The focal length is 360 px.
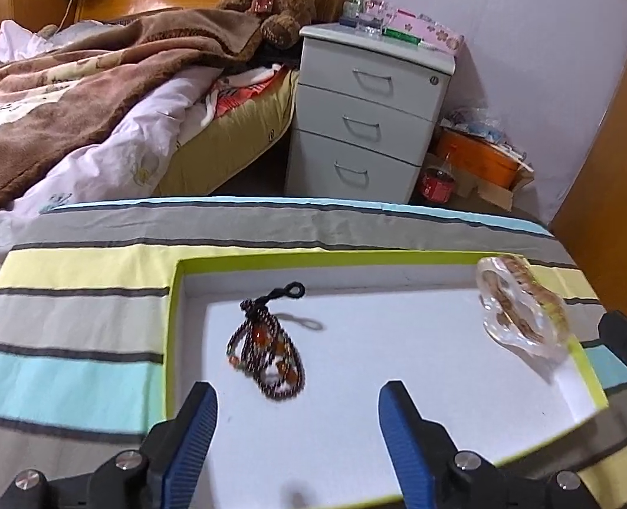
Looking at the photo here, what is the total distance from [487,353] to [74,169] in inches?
20.56

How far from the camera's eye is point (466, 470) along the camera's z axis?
67 millimetres

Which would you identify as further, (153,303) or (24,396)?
(153,303)

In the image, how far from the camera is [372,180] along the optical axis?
40.52 inches

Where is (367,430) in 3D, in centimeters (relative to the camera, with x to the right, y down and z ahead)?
(3.1, 9.5, 18.0)

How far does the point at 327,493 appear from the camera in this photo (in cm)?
15.0

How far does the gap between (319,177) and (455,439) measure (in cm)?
96.2

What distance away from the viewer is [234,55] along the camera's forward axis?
861mm

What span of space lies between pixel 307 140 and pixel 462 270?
0.832 meters

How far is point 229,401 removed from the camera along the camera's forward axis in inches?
7.05

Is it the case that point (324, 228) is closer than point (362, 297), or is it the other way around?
point (362, 297)

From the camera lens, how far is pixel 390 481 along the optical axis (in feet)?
0.522

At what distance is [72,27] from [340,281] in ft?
5.965

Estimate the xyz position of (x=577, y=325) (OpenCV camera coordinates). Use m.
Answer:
(0.253, 0.059, 0.275)

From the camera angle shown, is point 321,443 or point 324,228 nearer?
point 321,443

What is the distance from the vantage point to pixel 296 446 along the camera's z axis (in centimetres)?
16.7

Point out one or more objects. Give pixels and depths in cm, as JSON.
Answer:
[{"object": "grey nightstand", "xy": [367, 121], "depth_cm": 92.2}, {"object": "brown blanket", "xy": [7, 126], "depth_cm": 52.1}]

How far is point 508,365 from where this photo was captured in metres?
0.229
